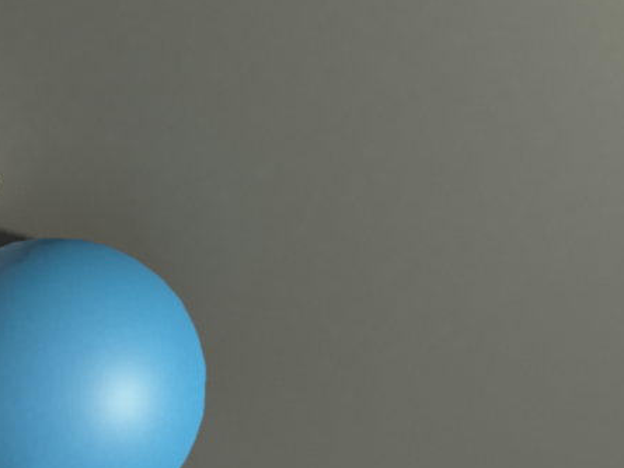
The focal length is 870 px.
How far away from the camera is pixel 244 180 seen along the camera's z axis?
0.443 feet

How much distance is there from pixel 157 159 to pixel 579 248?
6.9 centimetres

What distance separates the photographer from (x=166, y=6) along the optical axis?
4.83 inches

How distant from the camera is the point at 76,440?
10.4 cm

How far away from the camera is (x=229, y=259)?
0.14 metres

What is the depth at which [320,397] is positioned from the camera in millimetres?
154

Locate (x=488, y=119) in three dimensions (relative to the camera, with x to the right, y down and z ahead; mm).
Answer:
(26, -17, 133)

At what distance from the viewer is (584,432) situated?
0.529 feet

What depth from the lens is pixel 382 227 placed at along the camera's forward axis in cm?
14.0

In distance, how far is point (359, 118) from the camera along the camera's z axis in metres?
0.13

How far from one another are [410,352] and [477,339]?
0.038 ft

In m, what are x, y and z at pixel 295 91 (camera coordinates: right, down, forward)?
(-0.003, -0.021, 0.129)
